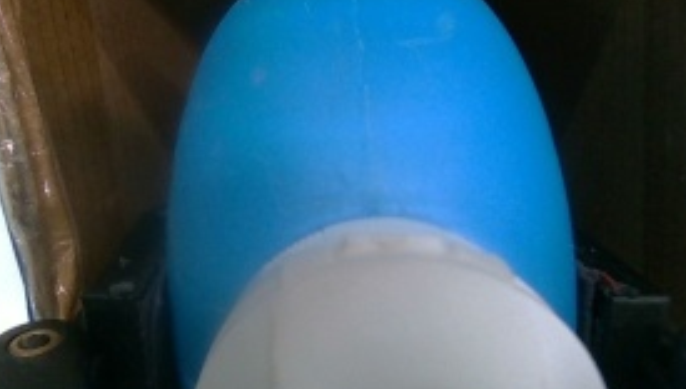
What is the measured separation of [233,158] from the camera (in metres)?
0.075

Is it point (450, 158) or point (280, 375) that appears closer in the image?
point (280, 375)

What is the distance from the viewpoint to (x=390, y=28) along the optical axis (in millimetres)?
78

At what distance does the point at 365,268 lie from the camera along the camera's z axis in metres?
0.062

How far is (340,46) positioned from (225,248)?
3.2cm

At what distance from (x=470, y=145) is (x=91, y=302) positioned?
0.056m

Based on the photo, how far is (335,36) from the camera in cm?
7.7

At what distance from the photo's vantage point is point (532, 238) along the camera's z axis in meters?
0.078

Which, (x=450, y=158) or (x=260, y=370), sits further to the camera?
(x=450, y=158)

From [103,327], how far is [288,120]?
3.8 centimetres

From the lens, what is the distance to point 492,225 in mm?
75

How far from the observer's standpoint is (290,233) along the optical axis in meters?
0.072

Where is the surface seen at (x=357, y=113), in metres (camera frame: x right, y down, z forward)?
(0.002, -0.011, 0.074)

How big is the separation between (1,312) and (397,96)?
263mm

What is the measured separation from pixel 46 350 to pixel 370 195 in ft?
0.151

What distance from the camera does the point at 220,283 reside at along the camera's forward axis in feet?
0.243

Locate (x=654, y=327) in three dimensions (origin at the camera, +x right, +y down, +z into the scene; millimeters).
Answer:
(43, 19, 79)

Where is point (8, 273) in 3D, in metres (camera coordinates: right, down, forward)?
(-0.162, 0.038, 0.248)

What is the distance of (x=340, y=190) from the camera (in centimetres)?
7.2

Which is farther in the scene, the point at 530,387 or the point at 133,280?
the point at 133,280
